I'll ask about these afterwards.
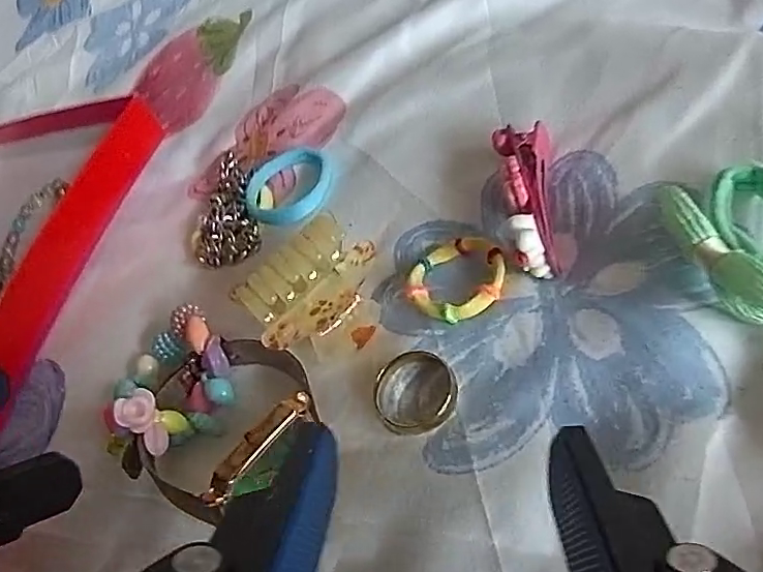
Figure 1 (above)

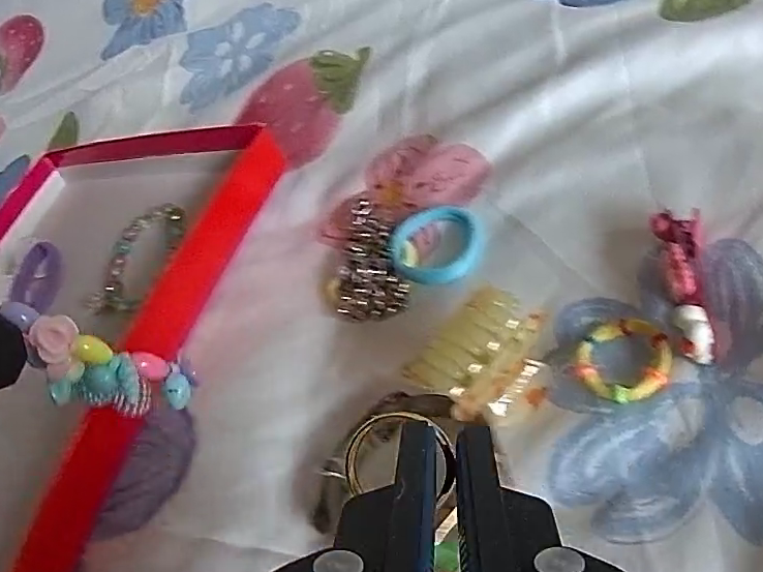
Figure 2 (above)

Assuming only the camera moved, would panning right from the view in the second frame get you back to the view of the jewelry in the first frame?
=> yes
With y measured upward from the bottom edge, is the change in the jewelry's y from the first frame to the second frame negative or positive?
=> negative
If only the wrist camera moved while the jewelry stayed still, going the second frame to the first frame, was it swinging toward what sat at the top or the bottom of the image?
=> the bottom
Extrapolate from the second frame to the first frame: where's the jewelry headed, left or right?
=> left
